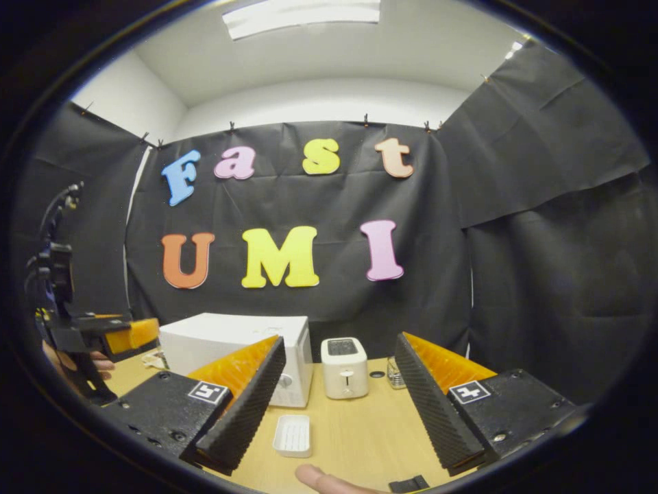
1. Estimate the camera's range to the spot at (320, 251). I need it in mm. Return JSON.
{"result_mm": 981}
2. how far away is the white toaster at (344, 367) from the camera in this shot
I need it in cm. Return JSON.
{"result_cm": 50.9}
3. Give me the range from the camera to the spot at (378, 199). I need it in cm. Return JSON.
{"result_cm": 102.4}
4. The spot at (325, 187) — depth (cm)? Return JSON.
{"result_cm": 103.1}
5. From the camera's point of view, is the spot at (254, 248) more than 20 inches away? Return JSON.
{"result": true}
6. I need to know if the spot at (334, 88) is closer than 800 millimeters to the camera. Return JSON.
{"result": false}
